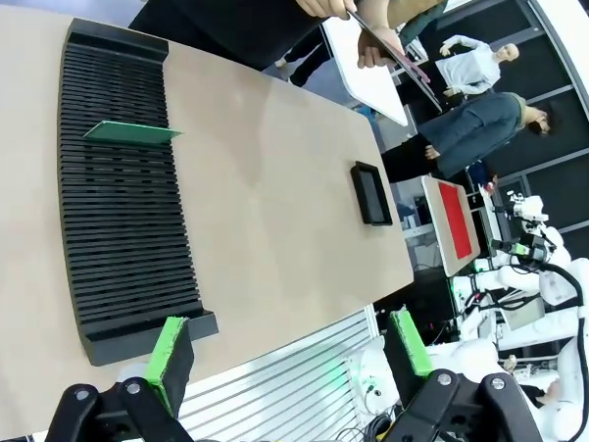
Distance between the PCB located at column 128, row 132 and the spot at column 513, row 171 please
=> 479.5cm
The spot at column 545, row 164 further away than the PCB located at column 128, row 132? Return a boolean.
=> true
Give me the range from the camera to the spot at column 273, row 399.
=> 73.7cm
How far off is the spot at column 513, row 171 from whoever took this picture?
=> 403.9cm
Give me the difference in range between the spot at column 269, row 405 and the spot at column 234, row 213, the first being farther.
=> 12.0cm
Tell me how far into the scene the spot at column 228, row 359 sits, measured from the camera.
=> 50.7cm
